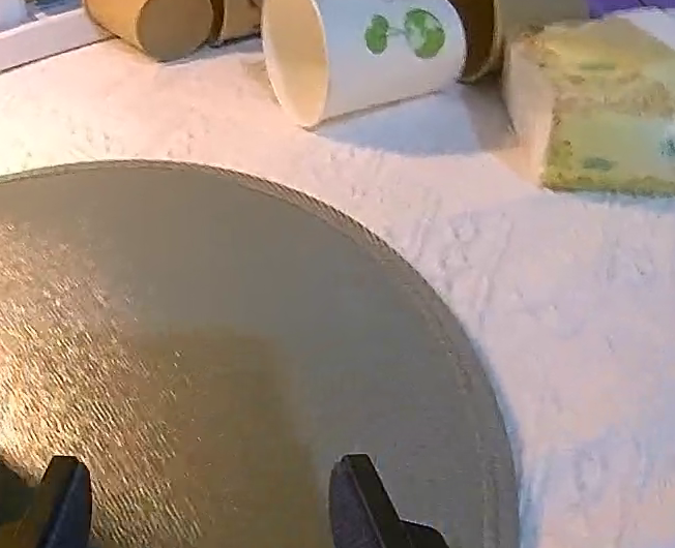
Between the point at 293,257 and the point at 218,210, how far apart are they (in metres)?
0.042

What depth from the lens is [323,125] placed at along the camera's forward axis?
0.994 ft

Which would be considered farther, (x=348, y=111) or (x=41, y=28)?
(x=41, y=28)

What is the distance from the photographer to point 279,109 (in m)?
0.319

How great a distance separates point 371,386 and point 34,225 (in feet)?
0.511

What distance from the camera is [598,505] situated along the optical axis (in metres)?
0.154

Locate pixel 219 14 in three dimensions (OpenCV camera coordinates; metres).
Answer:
(-0.070, -0.168, 0.383)

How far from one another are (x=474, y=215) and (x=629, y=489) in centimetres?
12.5

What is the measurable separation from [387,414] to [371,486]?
0.067 m

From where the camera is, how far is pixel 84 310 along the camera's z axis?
204mm

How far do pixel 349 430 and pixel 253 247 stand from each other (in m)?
0.085

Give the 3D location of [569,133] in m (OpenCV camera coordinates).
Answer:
(0.095, -0.056, 0.241)

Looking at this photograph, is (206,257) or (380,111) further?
(380,111)

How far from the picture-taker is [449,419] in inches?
6.81

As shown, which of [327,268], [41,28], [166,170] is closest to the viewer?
[327,268]

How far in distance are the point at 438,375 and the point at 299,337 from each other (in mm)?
44

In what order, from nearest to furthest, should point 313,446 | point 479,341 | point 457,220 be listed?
point 313,446 → point 479,341 → point 457,220

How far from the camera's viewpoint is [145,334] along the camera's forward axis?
19.6 centimetres

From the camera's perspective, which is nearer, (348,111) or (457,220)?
(457,220)

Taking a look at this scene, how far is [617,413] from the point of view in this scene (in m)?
0.176

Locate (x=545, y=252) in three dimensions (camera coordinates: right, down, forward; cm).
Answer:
(7.8, -0.8, 23.0)

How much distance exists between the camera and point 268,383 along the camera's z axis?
7.16 inches

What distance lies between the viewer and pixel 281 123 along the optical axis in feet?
1.007
